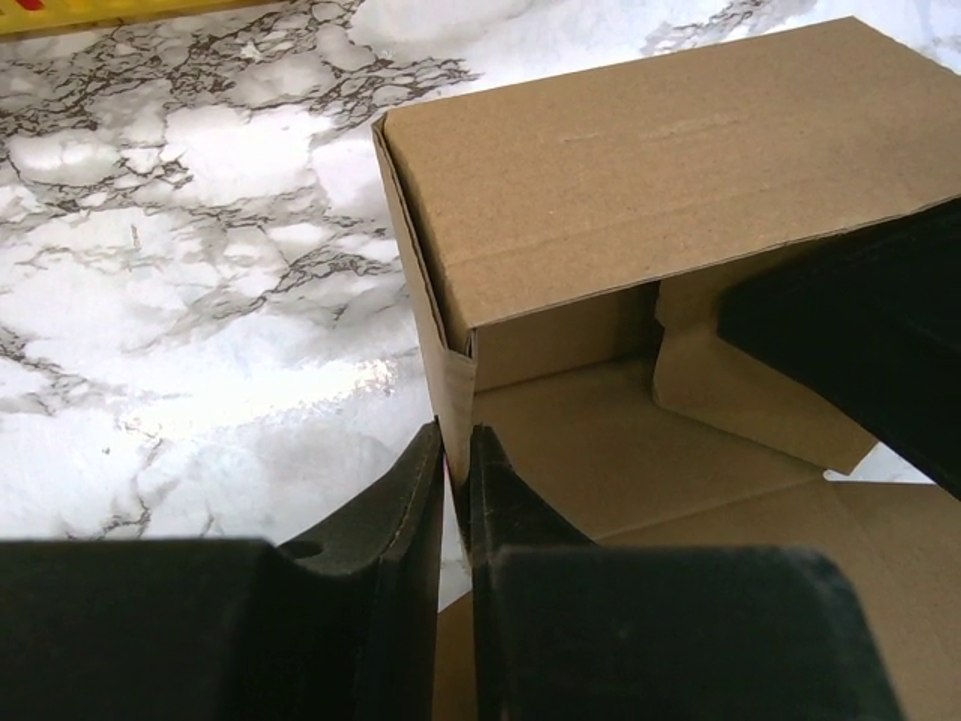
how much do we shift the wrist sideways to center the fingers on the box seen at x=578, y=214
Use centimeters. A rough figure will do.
2 cm right to line up with the box.
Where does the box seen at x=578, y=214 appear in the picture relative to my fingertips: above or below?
The box seen at x=578, y=214 appears above the fingertips in the picture.
